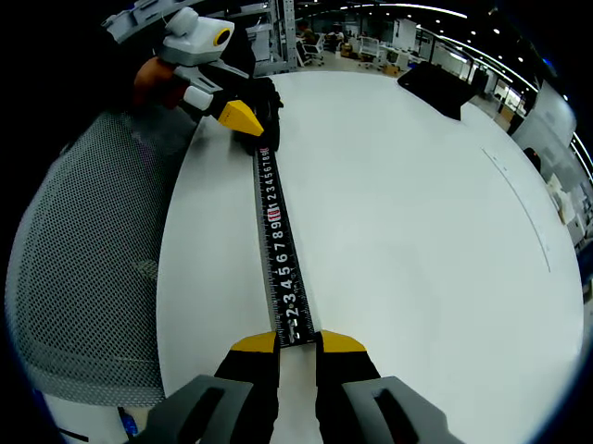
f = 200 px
Question: Does the camera see point <242, 162> at a greater distance than point <406, 228>?
Answer: Yep.

Question: Does the camera see point <170, 222> at a greater distance than point <157, 331>?
Answer: Yep.

Question: Does the camera see point <337, 129> at a greater distance than point <324, 252>?
Answer: Yep.

Question: Checking: how far is point <451, 164> from my camera right now (centimeters)? Digits only.
Answer: 22

Question: What is the distance between point <324, 252> and point <451, 164>, measured point to point (centimeters)? Digits only.
Answer: 25

